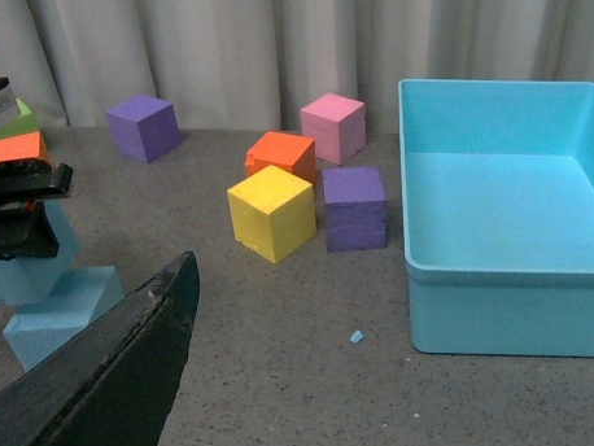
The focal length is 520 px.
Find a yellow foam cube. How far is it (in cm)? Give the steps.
Location: (273, 202)
Endpoints: (266, 168), (281, 260)
Apparent size = √((281 - 266)² + (260 - 168)²) = 93 px
Physical size ≈ 9.2 cm
Depth = focal length × physical size / apparent size = 520 × 9.2 / 93 = 51.4 cm
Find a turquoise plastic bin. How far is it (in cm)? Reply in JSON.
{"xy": [534, 188], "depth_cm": 59.9}
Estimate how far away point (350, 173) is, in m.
0.52
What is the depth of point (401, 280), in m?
0.47
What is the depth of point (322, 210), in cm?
56.2
